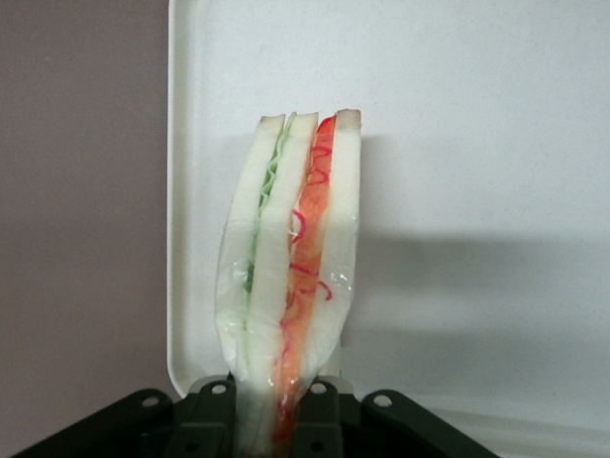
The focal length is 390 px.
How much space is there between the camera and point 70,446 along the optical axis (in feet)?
0.299

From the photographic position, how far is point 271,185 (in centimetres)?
14.9

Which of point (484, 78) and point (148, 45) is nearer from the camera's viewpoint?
point (484, 78)

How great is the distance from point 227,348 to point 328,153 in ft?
0.288

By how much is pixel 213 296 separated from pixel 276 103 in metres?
0.119

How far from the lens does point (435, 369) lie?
0.221 m

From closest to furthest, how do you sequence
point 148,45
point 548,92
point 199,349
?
point 548,92 < point 148,45 < point 199,349

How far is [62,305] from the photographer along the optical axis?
0.830 ft

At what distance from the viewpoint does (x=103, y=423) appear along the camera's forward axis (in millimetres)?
99

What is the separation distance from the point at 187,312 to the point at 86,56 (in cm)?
16.2

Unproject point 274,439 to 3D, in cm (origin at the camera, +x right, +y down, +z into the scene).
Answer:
(-0.8, 5.9, 10.7)

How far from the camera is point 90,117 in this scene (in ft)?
0.754

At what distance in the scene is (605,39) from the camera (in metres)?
0.186

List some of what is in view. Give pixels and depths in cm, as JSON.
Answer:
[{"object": "tray", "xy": [484, 141], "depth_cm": 20.0}, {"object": "sandwich", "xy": [291, 262], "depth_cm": 13.0}]

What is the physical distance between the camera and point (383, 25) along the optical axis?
198 millimetres

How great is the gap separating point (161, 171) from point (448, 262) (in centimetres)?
17.3

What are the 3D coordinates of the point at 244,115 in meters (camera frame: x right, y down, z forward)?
(-0.034, -0.063, 0.215)

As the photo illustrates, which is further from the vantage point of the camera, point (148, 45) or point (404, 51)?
point (148, 45)
